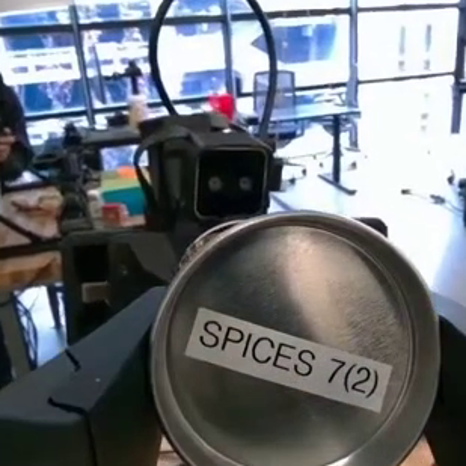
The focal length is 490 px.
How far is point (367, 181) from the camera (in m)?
5.069
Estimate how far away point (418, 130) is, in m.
5.293
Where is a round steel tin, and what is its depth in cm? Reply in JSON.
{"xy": [297, 331], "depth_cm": 8.5}
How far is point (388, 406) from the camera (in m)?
0.085
